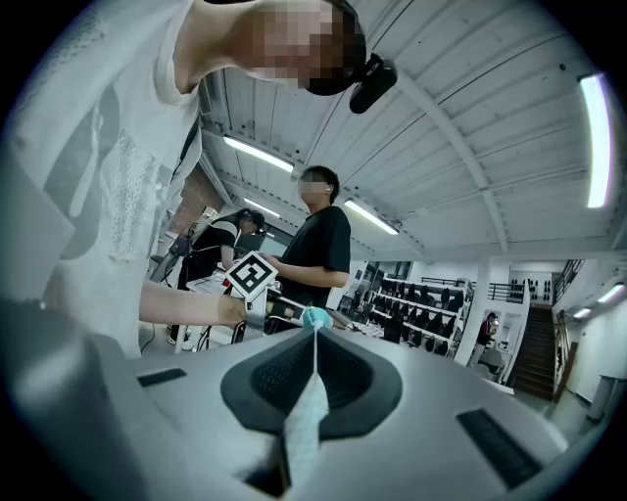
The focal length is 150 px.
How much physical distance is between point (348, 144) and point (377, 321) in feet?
11.636

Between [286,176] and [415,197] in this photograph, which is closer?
[415,197]

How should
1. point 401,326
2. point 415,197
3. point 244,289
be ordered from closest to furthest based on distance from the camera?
point 244,289 < point 415,197 < point 401,326

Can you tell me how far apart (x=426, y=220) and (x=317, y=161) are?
2.209 meters

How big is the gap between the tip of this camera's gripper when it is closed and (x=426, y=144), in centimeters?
204.2

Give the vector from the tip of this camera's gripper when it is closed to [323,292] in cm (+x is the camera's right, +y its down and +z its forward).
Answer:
(4.1, 11.6, 54.1)

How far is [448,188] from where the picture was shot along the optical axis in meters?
1.507

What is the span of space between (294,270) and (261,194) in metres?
4.170

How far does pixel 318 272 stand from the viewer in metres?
0.569

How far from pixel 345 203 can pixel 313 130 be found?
47.53 inches

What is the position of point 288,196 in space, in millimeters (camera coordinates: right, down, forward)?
(-736, -1552, 3773)

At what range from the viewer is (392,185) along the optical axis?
2019mm

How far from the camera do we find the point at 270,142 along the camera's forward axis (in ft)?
6.863

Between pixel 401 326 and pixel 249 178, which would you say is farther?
pixel 249 178

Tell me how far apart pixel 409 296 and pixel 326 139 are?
3.200m

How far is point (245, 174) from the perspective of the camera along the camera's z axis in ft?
11.104

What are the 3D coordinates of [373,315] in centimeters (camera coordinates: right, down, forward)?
(141.5, 151.1, 336.6)

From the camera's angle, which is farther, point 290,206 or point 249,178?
point 290,206

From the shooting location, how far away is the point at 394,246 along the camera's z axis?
3.954 m

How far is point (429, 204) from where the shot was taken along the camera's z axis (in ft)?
6.396

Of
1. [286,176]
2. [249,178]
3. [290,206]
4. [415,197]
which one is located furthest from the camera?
[290,206]

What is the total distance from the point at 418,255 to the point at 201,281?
439.2 centimetres

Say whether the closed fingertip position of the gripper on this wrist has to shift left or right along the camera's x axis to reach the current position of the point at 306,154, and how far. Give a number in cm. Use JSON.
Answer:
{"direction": "left", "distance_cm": 15.4}

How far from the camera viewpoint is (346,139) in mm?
1612

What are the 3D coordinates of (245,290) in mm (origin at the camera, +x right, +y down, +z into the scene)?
(-106, 54, 207)

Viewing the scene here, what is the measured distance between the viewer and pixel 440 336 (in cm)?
174.7

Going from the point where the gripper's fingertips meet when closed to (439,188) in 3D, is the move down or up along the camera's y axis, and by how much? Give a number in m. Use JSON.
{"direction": "up", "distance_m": 0.963}
